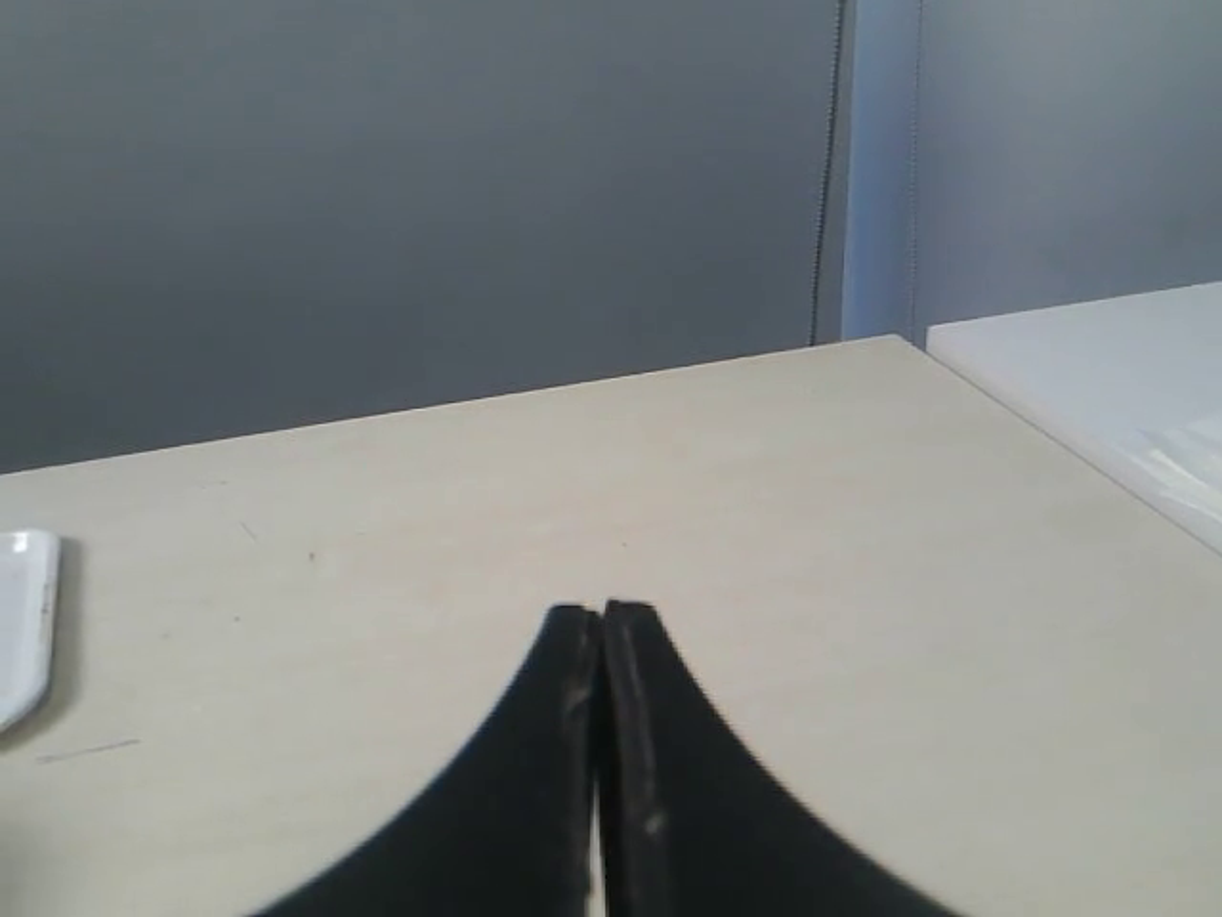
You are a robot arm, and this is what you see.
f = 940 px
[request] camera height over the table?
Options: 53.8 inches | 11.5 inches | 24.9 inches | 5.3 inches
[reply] 11.5 inches
